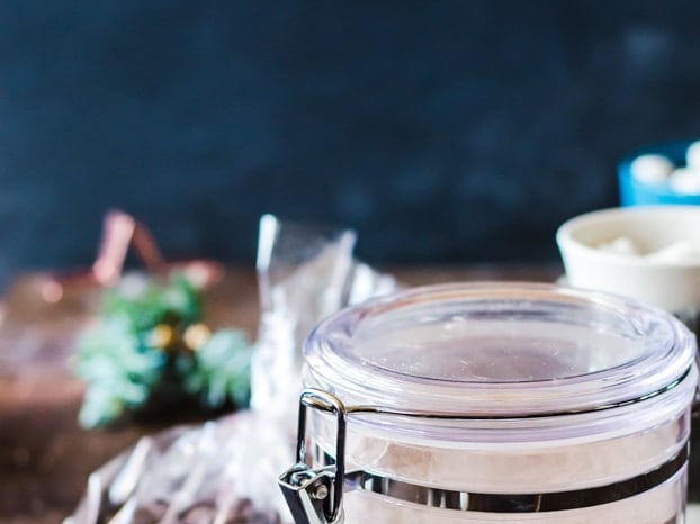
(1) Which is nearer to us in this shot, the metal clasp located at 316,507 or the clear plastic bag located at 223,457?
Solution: the metal clasp
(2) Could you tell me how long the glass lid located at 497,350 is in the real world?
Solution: ~12.0 centimetres
